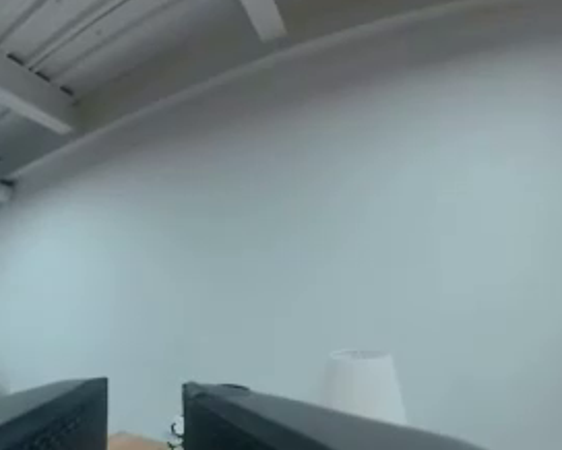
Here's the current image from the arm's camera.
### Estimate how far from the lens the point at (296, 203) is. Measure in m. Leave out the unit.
1.38

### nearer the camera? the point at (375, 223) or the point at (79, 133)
point at (375, 223)

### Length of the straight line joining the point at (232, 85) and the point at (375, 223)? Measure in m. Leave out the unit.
0.96

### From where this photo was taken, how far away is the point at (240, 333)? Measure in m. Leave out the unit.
1.34

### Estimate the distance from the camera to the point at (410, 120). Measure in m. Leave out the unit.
1.31

